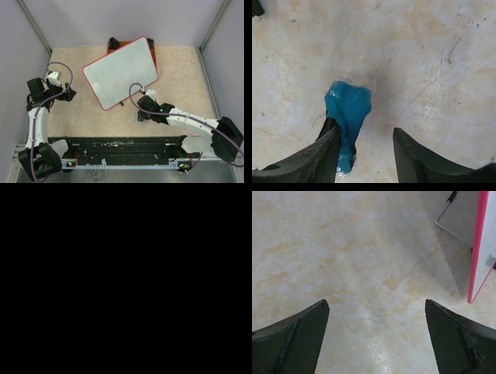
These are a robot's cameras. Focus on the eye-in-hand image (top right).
How much approach distance remains between the fingertips and the blue wipe @ 348,105? [inches] Leave out the unit. Answer: 0.5
to reach the blue wipe @ 348,105 do the jaws go right? (Y/N) Answer: N
